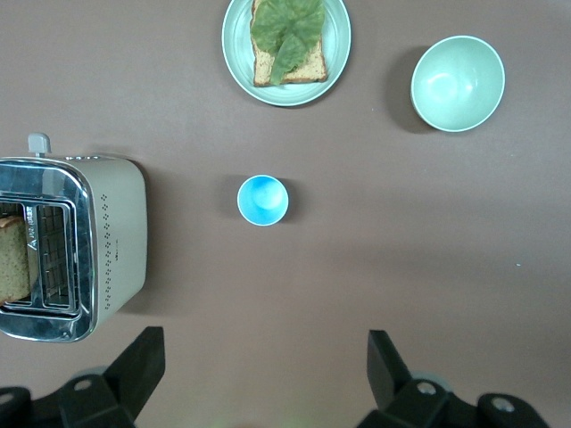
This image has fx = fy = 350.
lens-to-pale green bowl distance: 53.8 centimeters.
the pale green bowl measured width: 13.1 centimeters.
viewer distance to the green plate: 54.4 centimeters.
